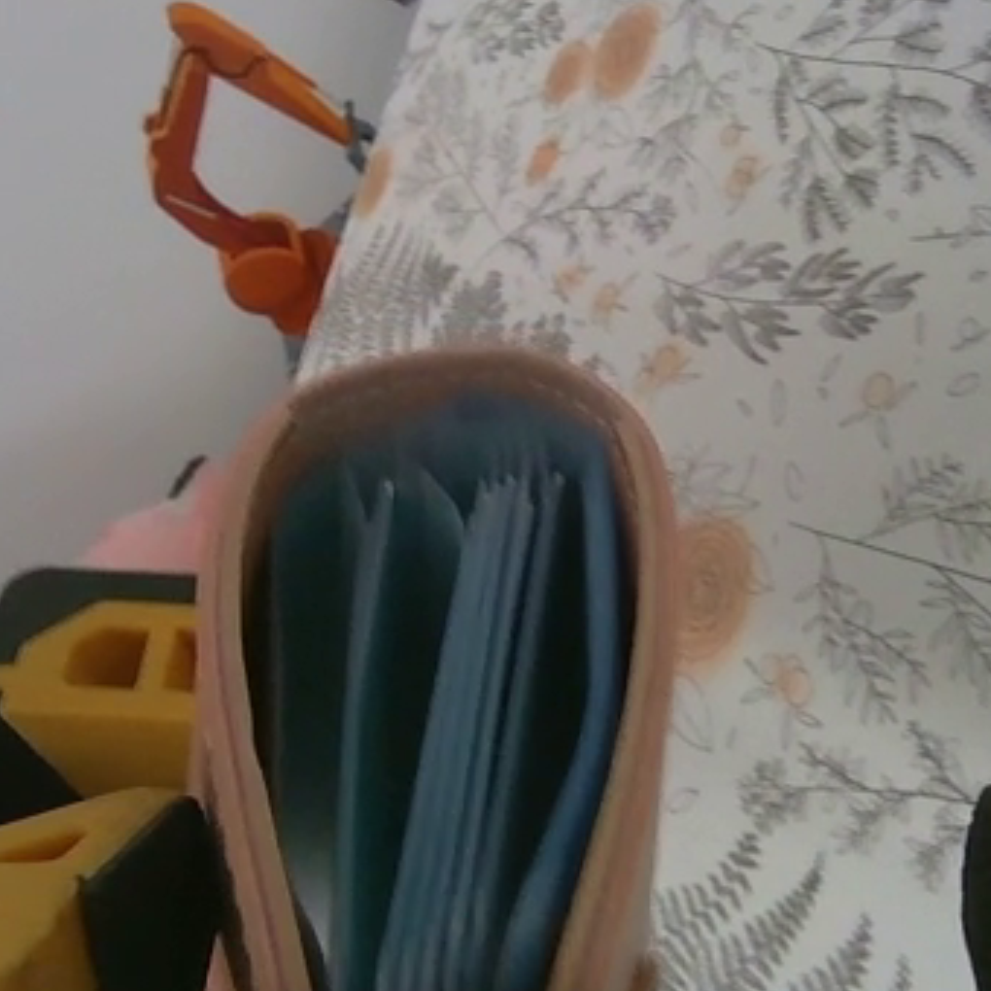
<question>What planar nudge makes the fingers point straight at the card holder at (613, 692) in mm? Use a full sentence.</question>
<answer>Centering the claw on the card holder at (613, 692) means moving it 2 millimetres to the right and 11 millimetres up.</answer>
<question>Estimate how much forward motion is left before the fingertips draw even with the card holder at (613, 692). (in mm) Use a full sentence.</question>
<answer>The card holder at (613, 692) lies ahead of the gripper tips, along the gripper axis, by 6 millimetres.</answer>
